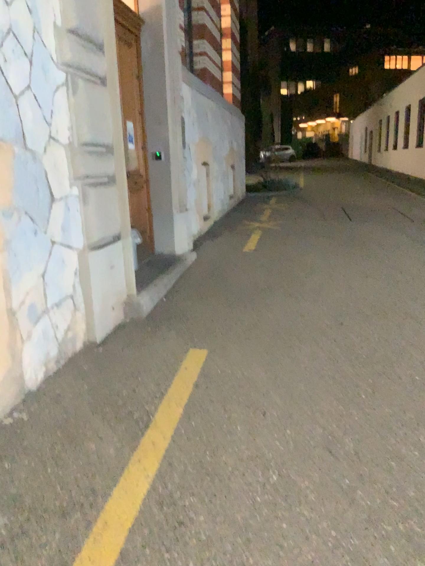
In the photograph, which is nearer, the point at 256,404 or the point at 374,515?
the point at 374,515

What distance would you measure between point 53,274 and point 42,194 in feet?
1.78

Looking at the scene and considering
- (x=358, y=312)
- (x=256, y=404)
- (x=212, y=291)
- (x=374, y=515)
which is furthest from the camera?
(x=212, y=291)

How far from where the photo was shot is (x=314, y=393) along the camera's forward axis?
2912 mm

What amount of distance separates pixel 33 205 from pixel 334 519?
2412mm

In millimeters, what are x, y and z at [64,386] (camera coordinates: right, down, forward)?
(-939, 703, 3002)

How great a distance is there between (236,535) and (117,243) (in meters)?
2.82

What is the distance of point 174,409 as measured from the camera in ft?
9.07

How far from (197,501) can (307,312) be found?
2508 mm

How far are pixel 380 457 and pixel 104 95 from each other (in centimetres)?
325

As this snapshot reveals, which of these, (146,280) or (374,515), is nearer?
(374,515)

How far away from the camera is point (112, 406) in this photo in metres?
2.78

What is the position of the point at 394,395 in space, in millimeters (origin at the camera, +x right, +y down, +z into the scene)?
(1113, 727, 2873)

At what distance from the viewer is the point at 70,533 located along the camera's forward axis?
1.88 metres

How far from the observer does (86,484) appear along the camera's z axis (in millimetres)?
2141

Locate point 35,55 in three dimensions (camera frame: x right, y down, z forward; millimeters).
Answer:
(-1127, -1418, 3012)

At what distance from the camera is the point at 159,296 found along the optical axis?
15.3 feet

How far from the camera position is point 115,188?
4.08 m

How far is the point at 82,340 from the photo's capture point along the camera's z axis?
3582mm

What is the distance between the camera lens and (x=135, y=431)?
253 centimetres

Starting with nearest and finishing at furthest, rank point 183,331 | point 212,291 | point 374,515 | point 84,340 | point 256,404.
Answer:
point 374,515
point 256,404
point 84,340
point 183,331
point 212,291

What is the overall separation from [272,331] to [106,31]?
109 inches

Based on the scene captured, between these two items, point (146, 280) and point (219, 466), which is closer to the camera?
point (219, 466)
